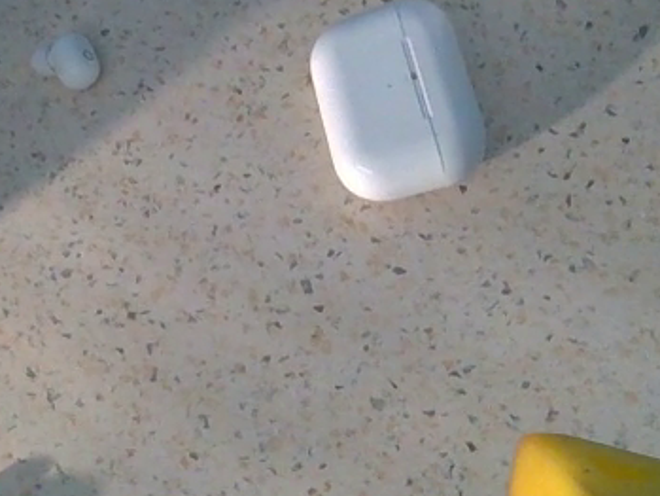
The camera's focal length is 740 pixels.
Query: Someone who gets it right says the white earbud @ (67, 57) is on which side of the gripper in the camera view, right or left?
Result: left
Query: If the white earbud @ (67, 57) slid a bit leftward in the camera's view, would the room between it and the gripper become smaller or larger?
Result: larger
